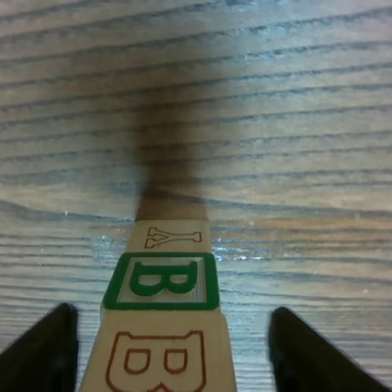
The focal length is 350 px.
Seen from the wrist camera, the tower at (161, 316) sits off the gripper axis vertically, at 0.5 inches up.
From where the picture was taken, the tower at (161, 316) is about 3.2 inches away.
With respect to the gripper tips, the lateral displacement of the tower at (161, 316) is 0.2 inches to the left.
